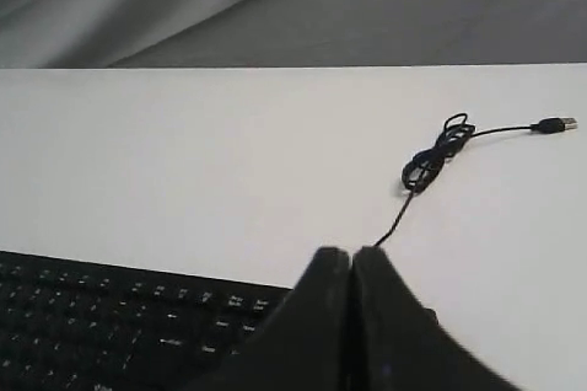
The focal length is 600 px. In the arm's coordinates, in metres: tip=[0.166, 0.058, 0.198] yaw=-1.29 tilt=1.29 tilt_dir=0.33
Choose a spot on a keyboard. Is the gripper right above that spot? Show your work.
Keyboard: pixel (65, 348)
Spot straight below the gripper: below the picture
Error right in the picture ≈ -0.217 m
Error up in the picture ≈ 0.172 m
Picture right, in the arm's axes = (cos(yaw), sin(yaw)) = (cos(-1.29), sin(-1.29)) = (0.277, -0.961)
Picture up, in the arm's axes = (-sin(yaw), cos(yaw)) = (0.961, 0.277)
Move = error right * picture right + error up * picture up = -0.217 * (0.277, -0.961) + 0.172 * (0.961, 0.277) = (0.105, 0.256) m
New position = tip + move = (0.166, 0.058) + (0.105, 0.256) = (0.271, 0.314) m
Length of the move = sqrt(0.105^2 + 0.256^2) = 0.277 m
Lined up (within 0.02 m)? 0.277 >= 0.02, so no
